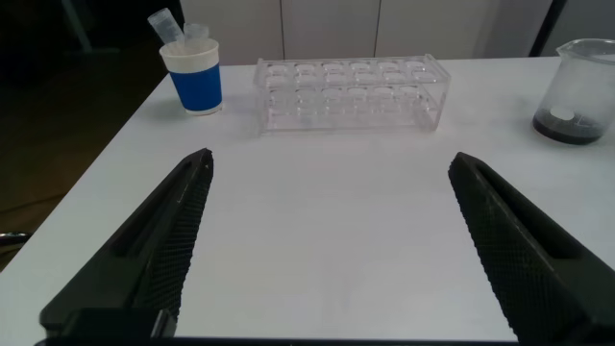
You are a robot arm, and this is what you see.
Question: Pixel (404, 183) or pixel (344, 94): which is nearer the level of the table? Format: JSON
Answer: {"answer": "pixel (404, 183)"}

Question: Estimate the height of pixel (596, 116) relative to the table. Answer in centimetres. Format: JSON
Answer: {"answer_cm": 4.4}

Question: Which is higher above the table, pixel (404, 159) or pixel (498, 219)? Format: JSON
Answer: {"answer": "pixel (498, 219)"}

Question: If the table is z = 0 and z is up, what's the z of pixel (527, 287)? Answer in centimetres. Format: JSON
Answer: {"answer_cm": 15.7}

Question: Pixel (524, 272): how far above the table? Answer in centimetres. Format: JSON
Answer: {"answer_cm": 15.9}

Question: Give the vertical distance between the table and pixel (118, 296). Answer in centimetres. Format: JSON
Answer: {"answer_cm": 17.2}

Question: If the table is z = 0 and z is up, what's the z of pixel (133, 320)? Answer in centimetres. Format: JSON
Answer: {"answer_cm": 17.4}

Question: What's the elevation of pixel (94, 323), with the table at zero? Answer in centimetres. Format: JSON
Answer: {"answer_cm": 17.4}

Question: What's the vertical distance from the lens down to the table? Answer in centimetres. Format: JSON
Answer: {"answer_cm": 23.2}

